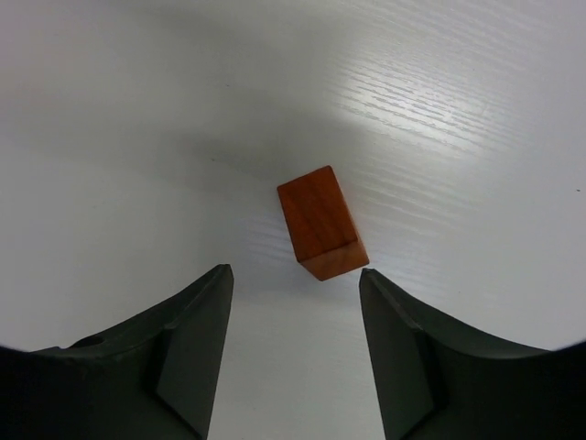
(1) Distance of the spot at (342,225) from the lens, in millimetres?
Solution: 160
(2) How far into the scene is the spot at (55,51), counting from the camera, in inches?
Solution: 6.3
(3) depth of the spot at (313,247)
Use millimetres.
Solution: 161
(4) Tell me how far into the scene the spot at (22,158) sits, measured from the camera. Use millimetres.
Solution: 179
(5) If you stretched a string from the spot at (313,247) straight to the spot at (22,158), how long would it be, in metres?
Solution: 0.153
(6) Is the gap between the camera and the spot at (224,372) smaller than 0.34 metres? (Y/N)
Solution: Y
